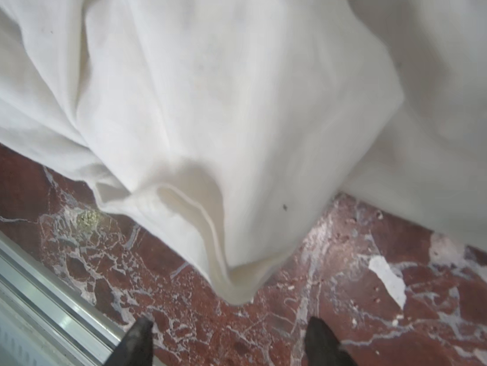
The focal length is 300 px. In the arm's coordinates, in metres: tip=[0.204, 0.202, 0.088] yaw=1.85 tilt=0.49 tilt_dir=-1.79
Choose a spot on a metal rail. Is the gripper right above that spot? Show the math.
Metal rail: at (4, 242)
Where the gripper would land: (238, 302)
Error right in the picture ≈ -0.263 m
Error up in the picture ≈ -0.067 m, after correcting for the viewing angle (in raw pixels, the point is above the landing spot)
Picture right, in the arm's axes = (cos(yaw), sin(yaw)) = (cos(1.85), sin(1.85)) = (-0.276, 0.961)
Picture up, in the arm's axes = (-sin(yaw), cos(yaw)) = (-0.961, -0.276)
Move = error right · picture right + error up · picture up = -0.263 · (-0.276, 0.961) + (-0.067) · (-0.961, -0.276) = (0.137, -0.234) m
Goal = tip + move = (0.204, 0.202) + (0.137, -0.234) = (0.341, -0.032) m
Distance to move = √(0.137² + (-0.234)²) = 0.271 m
Lined up (within 0.02 m)? 0.271 ≥ 0.02, so no
